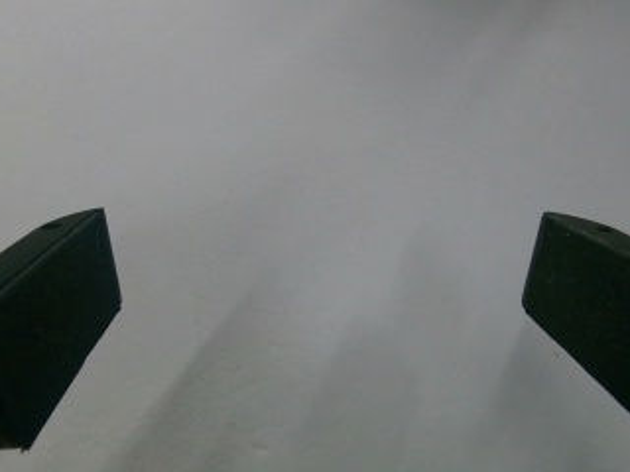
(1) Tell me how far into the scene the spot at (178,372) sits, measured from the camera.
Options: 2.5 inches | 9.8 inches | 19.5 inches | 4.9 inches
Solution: 4.9 inches
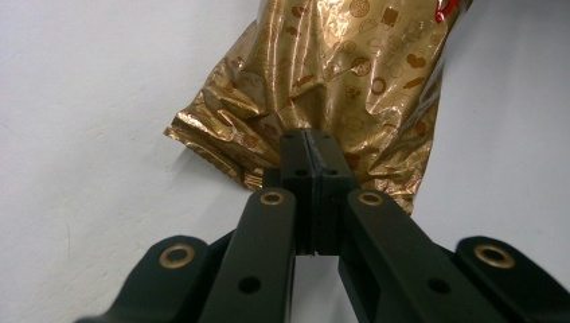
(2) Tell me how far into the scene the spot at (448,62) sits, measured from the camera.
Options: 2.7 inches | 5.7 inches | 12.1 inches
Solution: 5.7 inches
